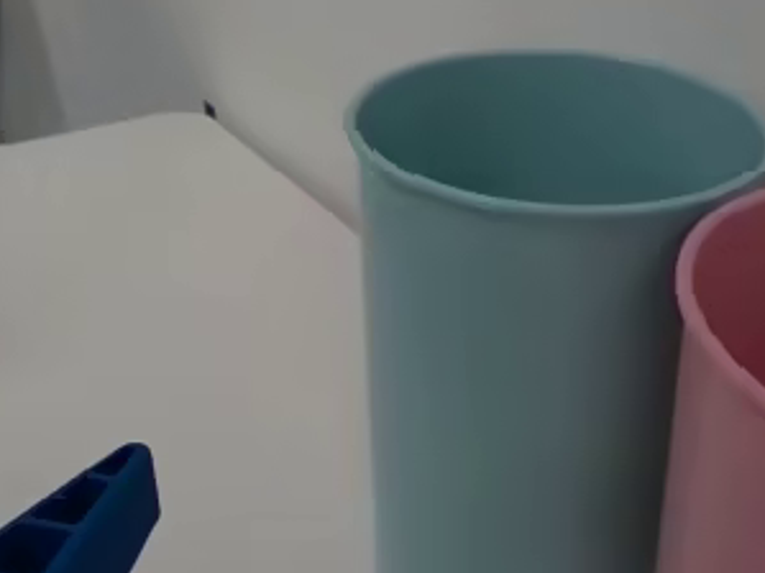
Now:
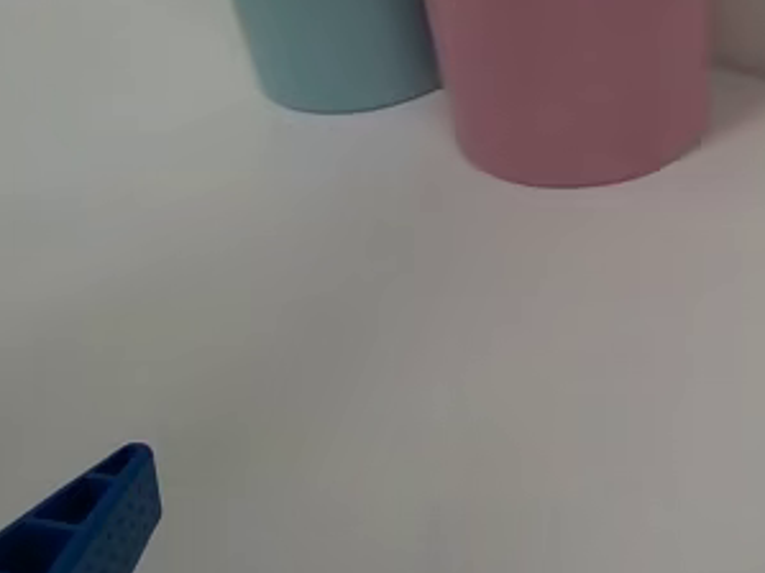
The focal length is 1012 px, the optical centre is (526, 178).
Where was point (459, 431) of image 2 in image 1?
out of view
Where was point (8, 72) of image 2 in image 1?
[85, 398]
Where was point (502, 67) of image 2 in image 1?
out of view
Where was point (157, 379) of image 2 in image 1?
out of view
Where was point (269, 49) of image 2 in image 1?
[406, 552]
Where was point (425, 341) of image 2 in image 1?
out of view
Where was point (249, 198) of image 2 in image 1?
out of view
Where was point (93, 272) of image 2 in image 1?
out of view
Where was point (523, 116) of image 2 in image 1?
out of view
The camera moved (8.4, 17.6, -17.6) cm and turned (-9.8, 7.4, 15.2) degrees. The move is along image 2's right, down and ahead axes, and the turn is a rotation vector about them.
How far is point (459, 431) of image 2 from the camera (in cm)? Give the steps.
In image 1: out of view, so can't triangulate
Estimated depth ≈ 40.2 cm
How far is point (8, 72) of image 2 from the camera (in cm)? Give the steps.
In image 1: (85, 398)
Lens distortion: small
Without the rotation = (85, 398) rotated by (9.8, -7.4, -15.2) degrees = (-7, 359)
Disparity in y = 359 − 72 = 287 px
Pixels from centre = 359 − 178 = 181 px
Depth = (focal length × move down − pixels from centre × move ahead) ÷ disparity = (1012 × 17.6 − 181 × (-17.6)) ÷ 287 = (17811.2 − (-3185.6)) ÷ 287 = 20996.8 ÷ 287 = 73.2 cm
